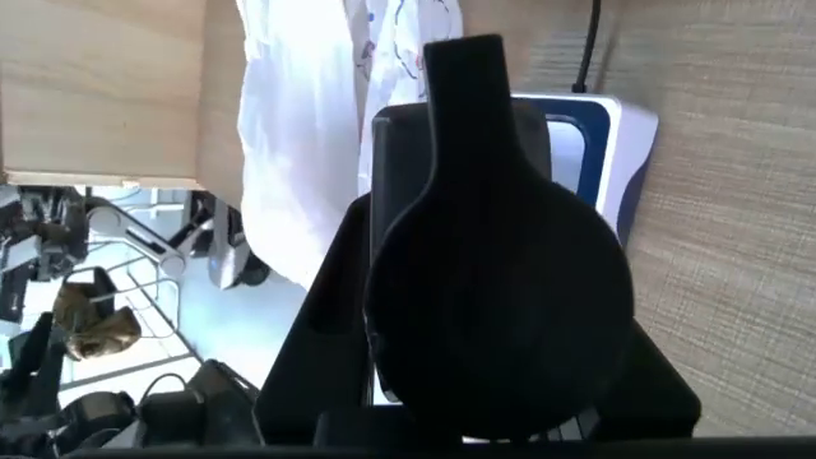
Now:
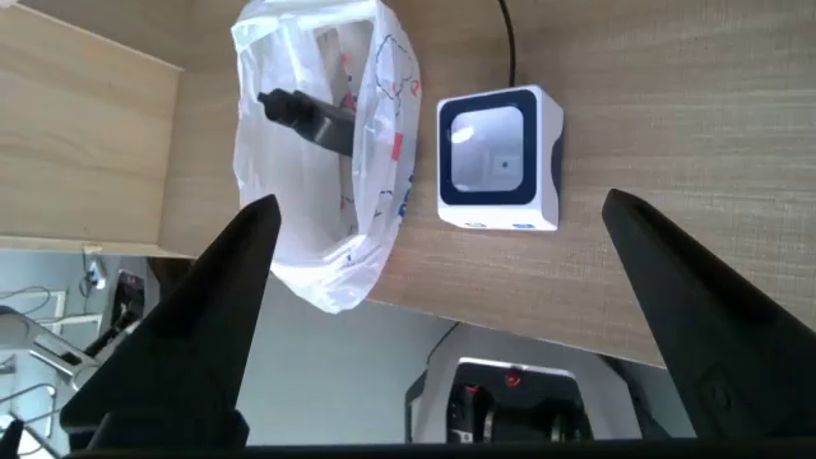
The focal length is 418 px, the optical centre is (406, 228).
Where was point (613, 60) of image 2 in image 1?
[782, 39]
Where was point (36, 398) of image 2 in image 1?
[143, 267]
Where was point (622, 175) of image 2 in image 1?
[743, 241]
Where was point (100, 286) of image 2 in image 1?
hidden
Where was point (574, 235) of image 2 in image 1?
[643, 308]
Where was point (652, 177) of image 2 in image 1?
[795, 258]
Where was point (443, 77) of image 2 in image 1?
[497, 31]
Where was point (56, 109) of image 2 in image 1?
[74, 32]
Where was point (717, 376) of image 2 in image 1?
on the gripper
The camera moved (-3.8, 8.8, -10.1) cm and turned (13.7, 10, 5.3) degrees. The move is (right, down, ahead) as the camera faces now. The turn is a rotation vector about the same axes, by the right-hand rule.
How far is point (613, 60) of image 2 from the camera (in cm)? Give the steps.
In image 1: (782, 39)
Lens distortion: small
Corrected for the turn = (782, 39) rotated by (-13.7, -10, -5.3) degrees = (635, 140)
Parallax in y = 140 - 60 = 80 px
Pixels from centre = 140 - 228 = -88 px
Depth = (focal length * move down - pixels from centre * move ahead) / parallax = (418 * 8.8 - (-88) * (-10.1)) / 80 = (3678.4 - 888.8) / 80 = 2789.6 / 80 = 34.9 cm
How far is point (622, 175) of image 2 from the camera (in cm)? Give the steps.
In image 1: (743, 241)
Lens distortion: small
Corrected for the turn = (743, 241) rotated by (-13.7, -10, -5.3) degrees = (647, 311)
Parallax in y = 311 - 175 = 136 px
Pixels from centre = 311 - 228 = 83 px
Depth = (focal length * move down - pixels from centre * move ahead) / parallax = (418 * 8.8 - 83 * (-10.1)) / 136 = (3678.4 - (-838.3)) / 136 = 4516.7 / 136 = 33.2 cm
